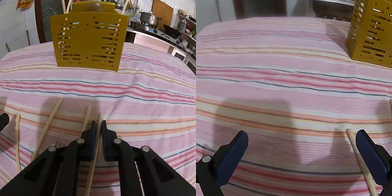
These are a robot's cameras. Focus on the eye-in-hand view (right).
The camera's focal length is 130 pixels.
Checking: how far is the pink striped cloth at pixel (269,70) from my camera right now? 199 millimetres
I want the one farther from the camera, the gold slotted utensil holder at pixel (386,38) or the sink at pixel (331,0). the sink
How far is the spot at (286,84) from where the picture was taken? 181 millimetres
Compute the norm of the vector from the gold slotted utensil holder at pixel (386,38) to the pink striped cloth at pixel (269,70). 212 millimetres
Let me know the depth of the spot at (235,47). 244 millimetres
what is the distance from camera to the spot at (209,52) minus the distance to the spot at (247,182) 136 millimetres
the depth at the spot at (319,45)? 245 millimetres
